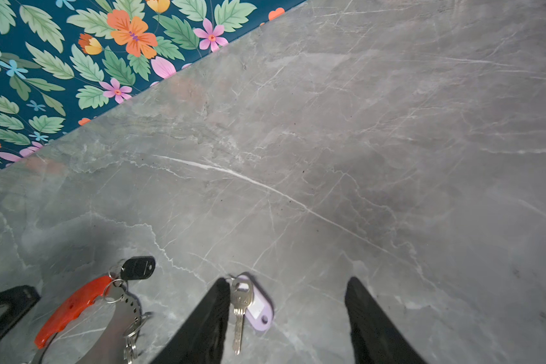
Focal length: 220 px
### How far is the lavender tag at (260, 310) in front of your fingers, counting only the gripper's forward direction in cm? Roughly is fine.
5 cm.

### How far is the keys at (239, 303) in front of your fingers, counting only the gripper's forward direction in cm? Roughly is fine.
6 cm.

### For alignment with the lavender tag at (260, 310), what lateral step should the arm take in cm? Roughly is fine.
2 cm left.

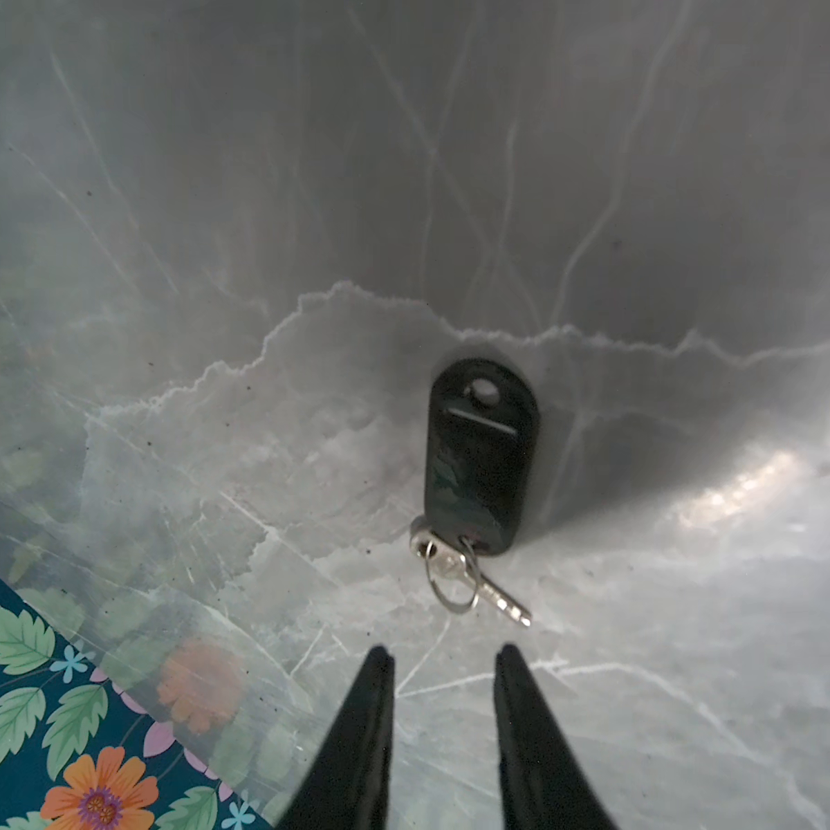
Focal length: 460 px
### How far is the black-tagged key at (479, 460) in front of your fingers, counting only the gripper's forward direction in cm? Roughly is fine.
2 cm.

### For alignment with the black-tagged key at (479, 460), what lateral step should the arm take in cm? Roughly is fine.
1 cm right.

